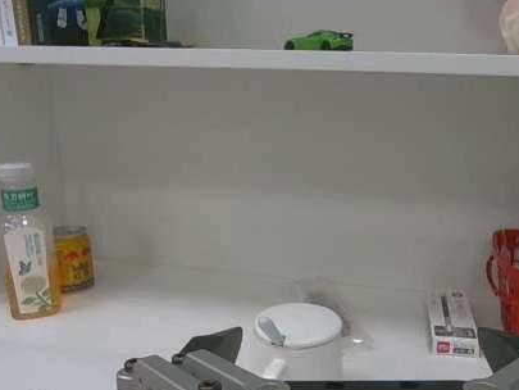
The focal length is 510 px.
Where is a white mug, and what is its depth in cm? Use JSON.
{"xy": [297, 336], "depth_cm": 45.7}
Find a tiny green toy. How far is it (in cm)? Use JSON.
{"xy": [323, 40], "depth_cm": 54.4}
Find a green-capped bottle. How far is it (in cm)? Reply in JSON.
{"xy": [32, 275], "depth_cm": 65.3}
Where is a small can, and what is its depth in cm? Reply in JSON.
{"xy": [72, 243], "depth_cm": 72.7}
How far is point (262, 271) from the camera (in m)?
0.833
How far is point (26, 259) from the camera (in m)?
0.644
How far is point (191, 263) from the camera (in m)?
0.855
